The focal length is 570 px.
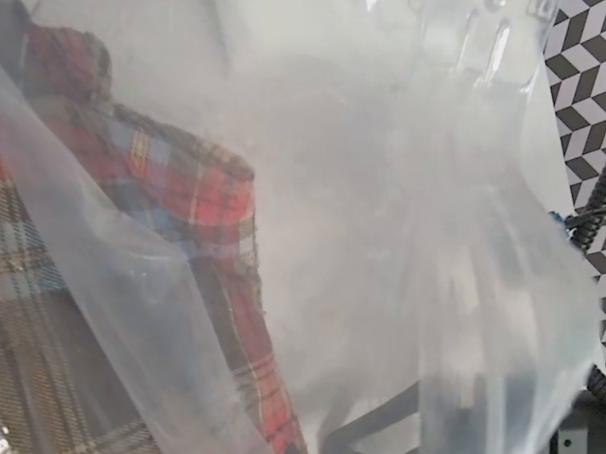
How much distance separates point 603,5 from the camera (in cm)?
61.1

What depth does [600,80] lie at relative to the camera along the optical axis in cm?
62.4

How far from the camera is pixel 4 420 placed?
0.142 meters

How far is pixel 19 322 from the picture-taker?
15.2 cm

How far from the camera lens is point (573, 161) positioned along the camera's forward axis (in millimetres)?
657

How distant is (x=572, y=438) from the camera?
22.8cm

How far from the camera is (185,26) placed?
29.5cm

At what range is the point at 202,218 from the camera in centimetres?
23.1
